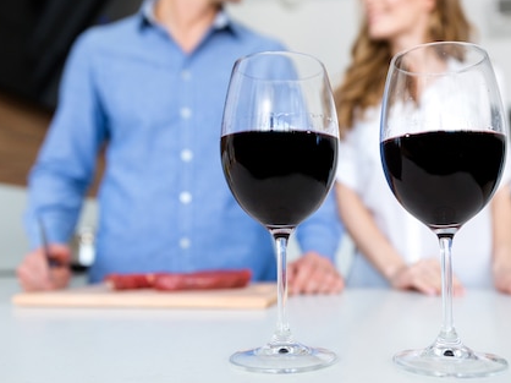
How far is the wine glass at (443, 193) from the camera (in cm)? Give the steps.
Edges: (443, 43), (443, 376)
True size ≈ 27.1 cm
Size in the image = 376 − 43 = 333 px
Focal length ≈ 670 px
Distance from the camera = focal length × true size ÷ size in the image = 670 × 27.1 ÷ 333 = 54.5 cm
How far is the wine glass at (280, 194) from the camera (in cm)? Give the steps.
Edges: (280, 51), (280, 372)
True size ≈ 27.2 cm
Size in the image = 372 − 51 = 321 px
Distance from the camera = focal length × true size ÷ size in the image = 670 × 27.2 ÷ 321 = 56.8 cm
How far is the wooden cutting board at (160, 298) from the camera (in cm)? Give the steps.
Edges: (13, 296), (277, 294)
True size ≈ 35.0 cm
Size in the image = √((277 − 13)² + (296 − 294)²) = 264 px
Distance from the camera = focal length × true size ÷ size in the image = 670 × 35.0 ÷ 264 = 88.8 cm
